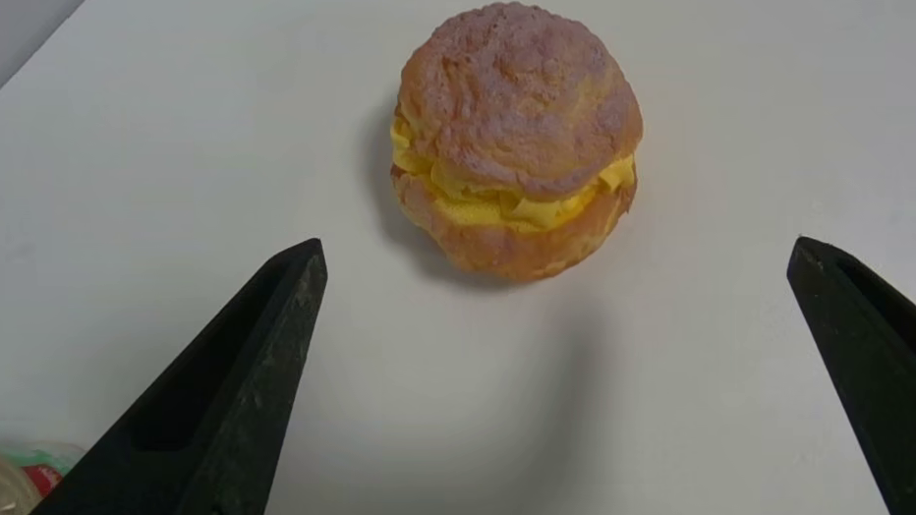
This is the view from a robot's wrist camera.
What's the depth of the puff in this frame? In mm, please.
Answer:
162
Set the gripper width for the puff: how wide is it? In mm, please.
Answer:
72
